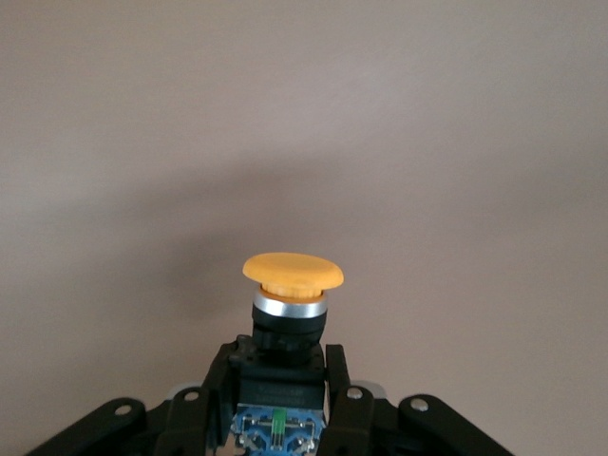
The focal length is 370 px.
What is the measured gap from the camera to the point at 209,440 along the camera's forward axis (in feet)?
0.354

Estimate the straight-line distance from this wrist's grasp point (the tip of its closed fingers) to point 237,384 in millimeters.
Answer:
25

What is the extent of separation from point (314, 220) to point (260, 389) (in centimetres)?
24.4

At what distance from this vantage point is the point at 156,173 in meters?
0.350

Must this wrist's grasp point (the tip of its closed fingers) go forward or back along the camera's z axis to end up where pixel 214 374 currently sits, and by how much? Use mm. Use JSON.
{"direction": "back", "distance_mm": 31}

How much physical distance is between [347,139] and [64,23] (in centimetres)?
26.9

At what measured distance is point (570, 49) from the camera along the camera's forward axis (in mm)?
333

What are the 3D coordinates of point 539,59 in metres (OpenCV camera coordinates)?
(0.214, -0.156, 0.334)

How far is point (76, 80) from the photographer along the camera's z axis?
1.078ft

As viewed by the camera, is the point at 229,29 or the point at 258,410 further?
the point at 229,29

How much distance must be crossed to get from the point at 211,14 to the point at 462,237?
31.6cm

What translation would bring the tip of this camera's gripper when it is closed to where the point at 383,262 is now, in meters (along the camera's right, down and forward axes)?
(0.090, -0.026, 0.214)

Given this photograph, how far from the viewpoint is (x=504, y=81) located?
338 mm

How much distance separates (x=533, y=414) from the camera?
1.407 ft

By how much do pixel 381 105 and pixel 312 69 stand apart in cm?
7.2

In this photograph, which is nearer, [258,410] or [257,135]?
[258,410]

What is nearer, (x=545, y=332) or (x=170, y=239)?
(x=170, y=239)

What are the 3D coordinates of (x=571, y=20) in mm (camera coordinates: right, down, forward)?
(238, -187, 327)

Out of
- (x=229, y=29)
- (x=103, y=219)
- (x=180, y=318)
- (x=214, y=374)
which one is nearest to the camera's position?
(x=214, y=374)

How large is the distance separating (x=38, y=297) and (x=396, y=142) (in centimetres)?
39.5

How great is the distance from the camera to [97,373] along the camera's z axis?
0.400 meters

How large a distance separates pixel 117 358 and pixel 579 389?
524 millimetres

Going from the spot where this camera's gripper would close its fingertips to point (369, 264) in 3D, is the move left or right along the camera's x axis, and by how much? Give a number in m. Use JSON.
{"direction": "right", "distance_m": 0.075}

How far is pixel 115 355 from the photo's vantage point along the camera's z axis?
15.56 inches

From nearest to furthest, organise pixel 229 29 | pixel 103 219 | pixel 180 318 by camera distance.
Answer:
pixel 229 29 → pixel 103 219 → pixel 180 318

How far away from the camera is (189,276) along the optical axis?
1.235 ft

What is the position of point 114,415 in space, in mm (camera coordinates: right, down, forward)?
(-55, 53, 104)
